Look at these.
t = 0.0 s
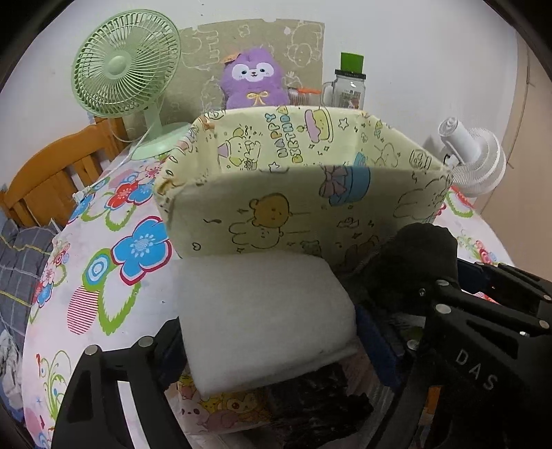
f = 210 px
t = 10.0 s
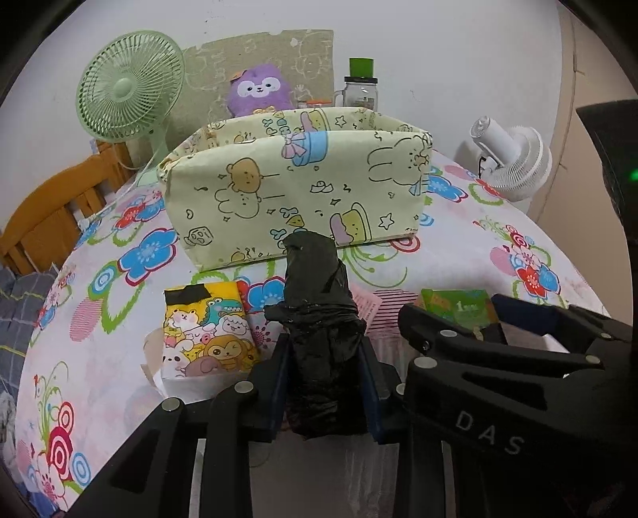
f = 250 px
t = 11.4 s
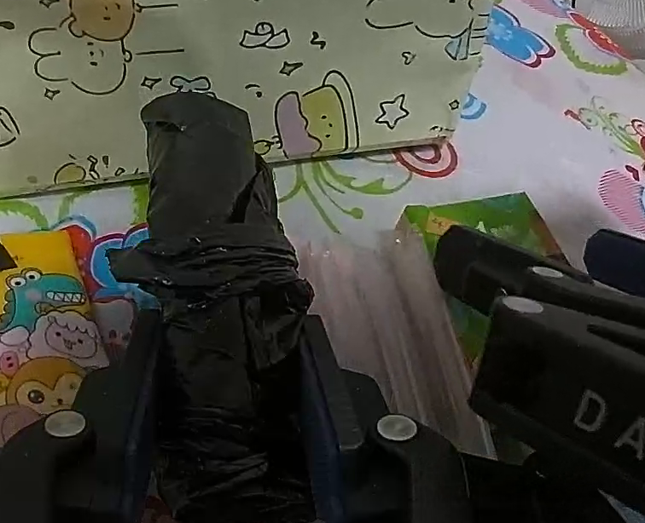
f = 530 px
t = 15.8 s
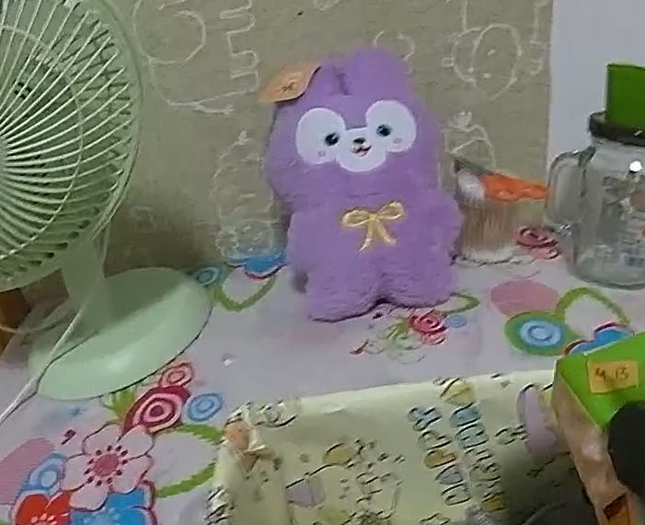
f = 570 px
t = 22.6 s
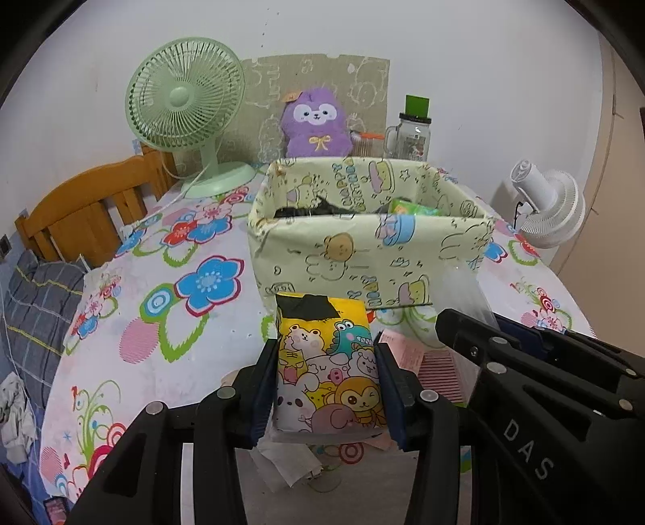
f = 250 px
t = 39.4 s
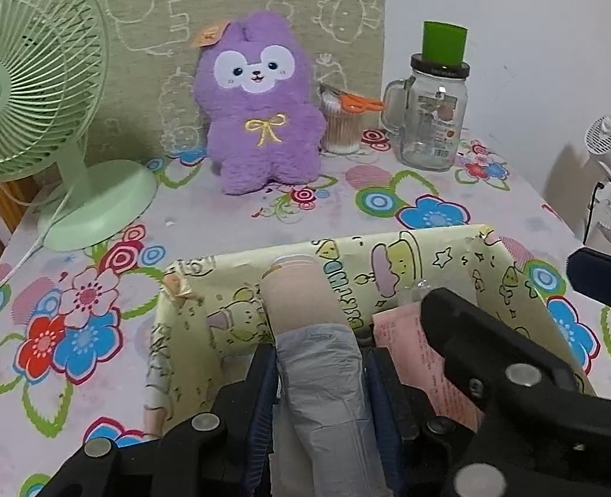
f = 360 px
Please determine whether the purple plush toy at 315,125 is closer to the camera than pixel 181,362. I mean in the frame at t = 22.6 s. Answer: Nope.
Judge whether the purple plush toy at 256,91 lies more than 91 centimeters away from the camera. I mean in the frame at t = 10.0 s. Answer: Nope.
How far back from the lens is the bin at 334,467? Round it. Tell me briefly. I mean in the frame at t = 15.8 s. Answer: 22 centimeters.
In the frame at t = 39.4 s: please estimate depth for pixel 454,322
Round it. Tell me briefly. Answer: 9 centimeters or so.
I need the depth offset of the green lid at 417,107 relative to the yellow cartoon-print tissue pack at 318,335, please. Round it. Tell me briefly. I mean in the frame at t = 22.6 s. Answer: Depth difference is 28 centimeters.
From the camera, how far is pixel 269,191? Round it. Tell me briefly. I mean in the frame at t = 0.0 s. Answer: That's 10 centimeters.
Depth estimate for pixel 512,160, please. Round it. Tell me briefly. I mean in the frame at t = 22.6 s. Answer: Somewhere near 59 centimeters.
